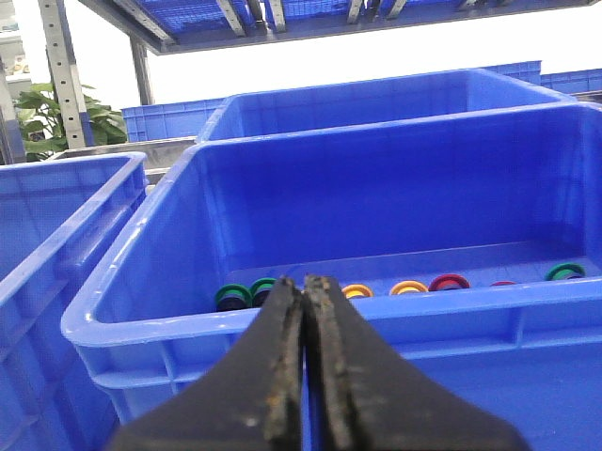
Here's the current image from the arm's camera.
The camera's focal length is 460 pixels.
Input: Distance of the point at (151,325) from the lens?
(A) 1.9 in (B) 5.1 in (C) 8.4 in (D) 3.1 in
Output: C
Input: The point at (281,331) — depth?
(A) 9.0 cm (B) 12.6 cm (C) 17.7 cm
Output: A
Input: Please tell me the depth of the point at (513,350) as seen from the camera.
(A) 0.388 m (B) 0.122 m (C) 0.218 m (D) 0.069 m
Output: C
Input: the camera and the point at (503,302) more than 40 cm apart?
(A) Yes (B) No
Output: B
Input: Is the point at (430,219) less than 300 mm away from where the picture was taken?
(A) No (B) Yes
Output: A
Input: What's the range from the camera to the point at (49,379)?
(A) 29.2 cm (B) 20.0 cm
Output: A
